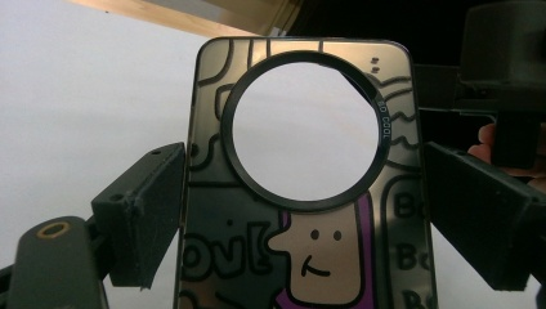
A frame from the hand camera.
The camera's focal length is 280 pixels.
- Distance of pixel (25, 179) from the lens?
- Roughly 14.0 centimetres.
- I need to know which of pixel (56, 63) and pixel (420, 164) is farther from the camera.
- Pixel (56, 63).
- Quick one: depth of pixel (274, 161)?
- Roughly 25.3 centimetres.
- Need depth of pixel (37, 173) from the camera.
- Roughly 14.5 centimetres.
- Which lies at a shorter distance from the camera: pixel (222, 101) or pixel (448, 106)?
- Pixel (222, 101).
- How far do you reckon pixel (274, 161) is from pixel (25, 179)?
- Roughly 17.0 centimetres.
